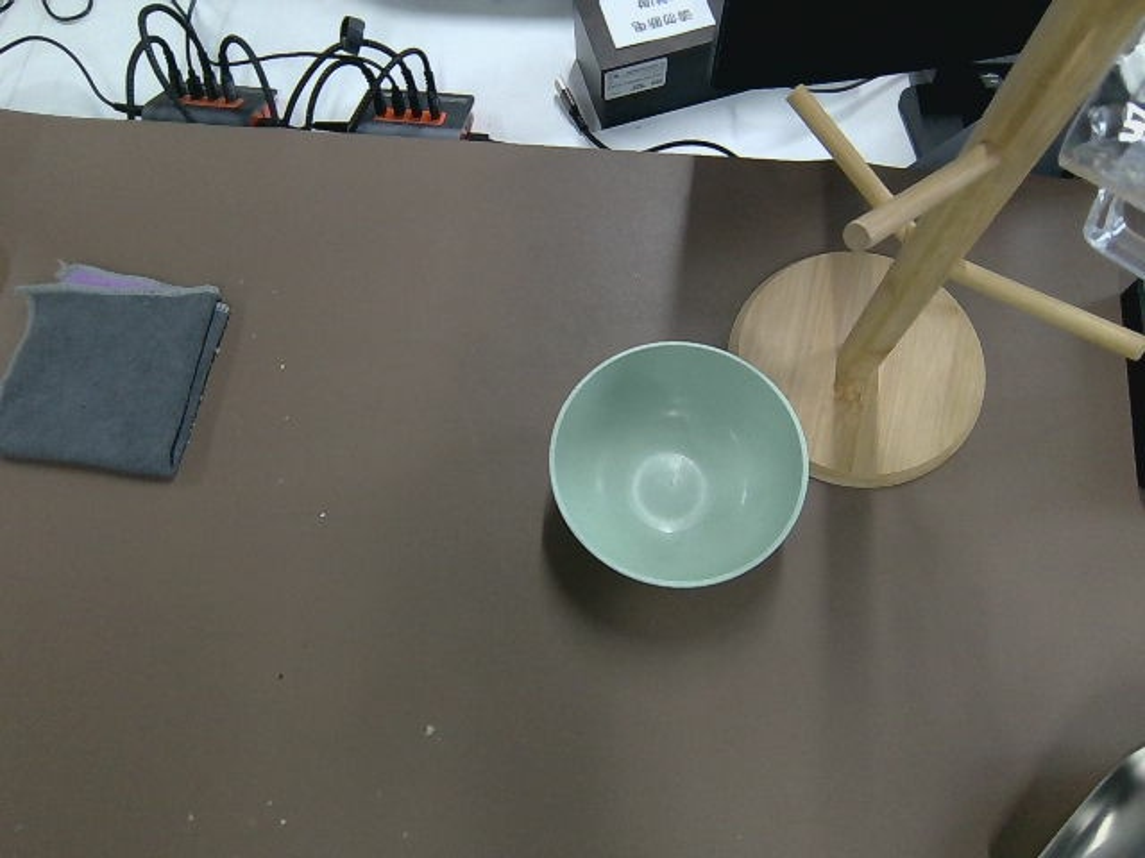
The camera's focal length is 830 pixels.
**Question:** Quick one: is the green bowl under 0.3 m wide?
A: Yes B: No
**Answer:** A

